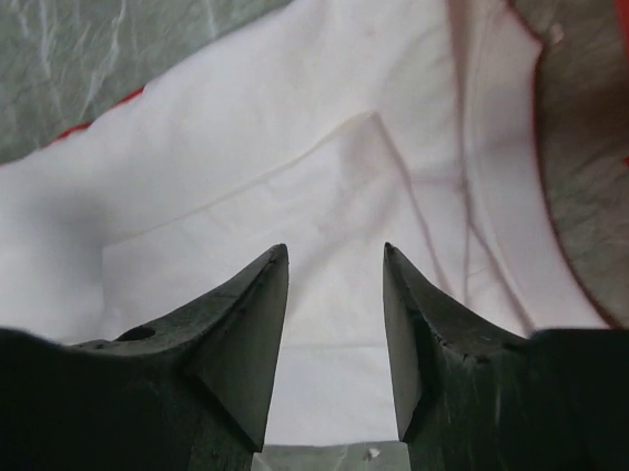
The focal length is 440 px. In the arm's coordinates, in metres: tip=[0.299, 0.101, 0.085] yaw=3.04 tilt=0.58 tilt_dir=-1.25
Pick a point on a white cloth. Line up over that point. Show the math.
White cloth: pixel (326, 132)
Going straight down, the gripper lands at: (378, 190)
Error right in the image ~ -0.023 m
Error up in the image ~ 0.030 m
Image right, in the arm's axes = (cos(yaw), sin(yaw)) = (cos(3.04), sin(3.04)) = (-0.995, 0.101)
Image up, in the arm's axes = (-sin(yaw), cos(yaw)) = (-0.101, -0.995)
Move = error right * image right + error up * image up = -0.023 * (-0.995, 0.101) + 0.030 * (-0.101, -0.995) = (0.020, -0.032) m
New position = tip + move = (0.299, 0.101) + (0.020, -0.032) = (0.319, 0.069) m
Distance to move = sqrt(0.020**2 + (-0.032)**2) = 0.038 m
Lined up before the move (within 0.02 m)? 0.038 >= 0.02, so no
